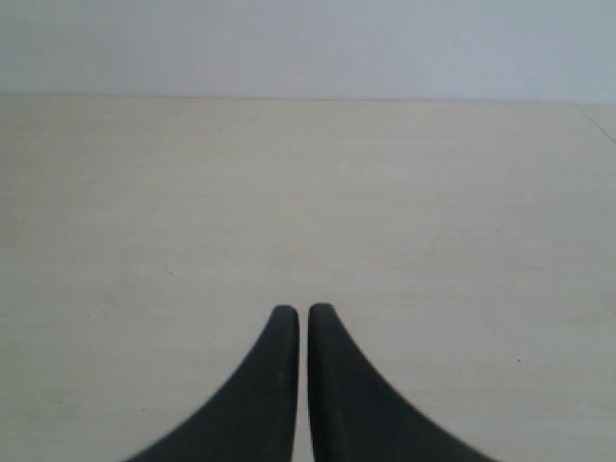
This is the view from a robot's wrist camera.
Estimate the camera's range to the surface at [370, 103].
64.8 cm
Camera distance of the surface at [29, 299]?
35.0 cm
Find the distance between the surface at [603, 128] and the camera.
59.4 cm
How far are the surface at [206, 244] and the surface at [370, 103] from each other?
34.7 cm
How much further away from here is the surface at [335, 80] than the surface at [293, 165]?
13.5 cm
